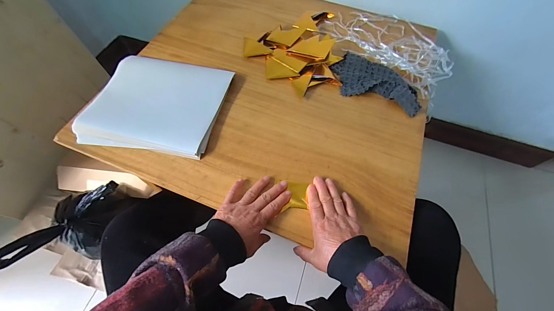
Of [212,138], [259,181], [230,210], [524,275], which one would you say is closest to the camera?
[230,210]

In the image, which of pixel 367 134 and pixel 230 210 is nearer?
pixel 230 210

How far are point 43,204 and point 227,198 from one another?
2.706 ft

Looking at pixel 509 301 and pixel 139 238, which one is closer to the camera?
pixel 139 238

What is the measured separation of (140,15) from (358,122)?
116.2 centimetres

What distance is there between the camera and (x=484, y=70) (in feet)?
2.718

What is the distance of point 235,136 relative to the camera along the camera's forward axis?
1.564 feet

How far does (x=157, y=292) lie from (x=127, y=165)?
0.862 ft

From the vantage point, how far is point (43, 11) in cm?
75.8

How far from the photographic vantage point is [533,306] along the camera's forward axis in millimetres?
1086

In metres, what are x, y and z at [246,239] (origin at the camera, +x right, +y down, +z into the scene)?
(-0.045, 0.123, 0.354)

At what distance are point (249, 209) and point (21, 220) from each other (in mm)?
938

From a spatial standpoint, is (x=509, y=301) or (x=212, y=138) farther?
(x=509, y=301)

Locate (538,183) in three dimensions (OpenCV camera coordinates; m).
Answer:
(1.065, 0.113, 0.980)

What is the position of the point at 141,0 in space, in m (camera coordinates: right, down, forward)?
(-0.606, -0.697, 1.077)

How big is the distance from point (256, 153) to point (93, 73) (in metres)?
0.871

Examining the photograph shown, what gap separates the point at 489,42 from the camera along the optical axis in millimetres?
795

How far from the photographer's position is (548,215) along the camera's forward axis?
101.1cm

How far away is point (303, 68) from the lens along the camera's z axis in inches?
21.38

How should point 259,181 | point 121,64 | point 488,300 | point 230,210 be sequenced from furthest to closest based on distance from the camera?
point 488,300, point 121,64, point 259,181, point 230,210

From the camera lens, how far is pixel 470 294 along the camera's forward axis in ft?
2.509

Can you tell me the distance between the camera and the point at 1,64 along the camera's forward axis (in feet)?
2.319

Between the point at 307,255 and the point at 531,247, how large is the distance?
134.3 cm
